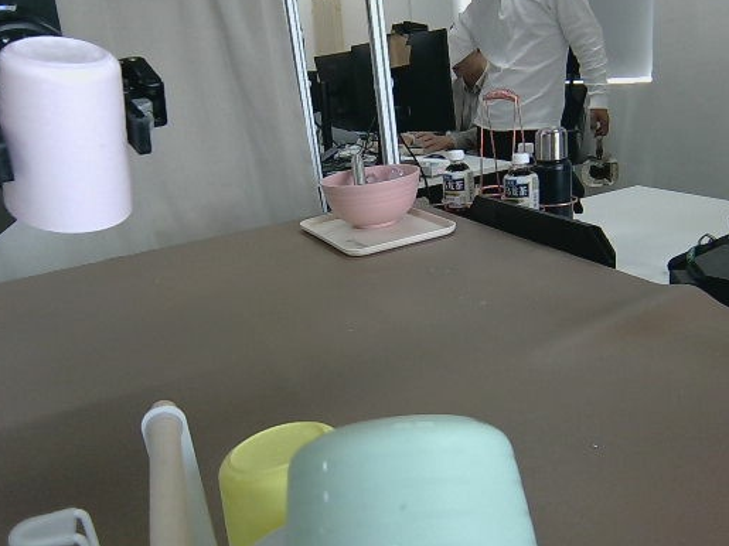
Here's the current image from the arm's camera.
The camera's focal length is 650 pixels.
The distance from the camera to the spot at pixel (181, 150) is 190.4 cm.
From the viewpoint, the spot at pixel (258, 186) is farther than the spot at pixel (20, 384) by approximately 120.4 cm.
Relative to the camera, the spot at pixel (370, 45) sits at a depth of 142.2 cm.
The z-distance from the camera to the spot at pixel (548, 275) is 91.4 cm.
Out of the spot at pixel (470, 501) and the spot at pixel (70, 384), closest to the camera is the spot at pixel (470, 501).
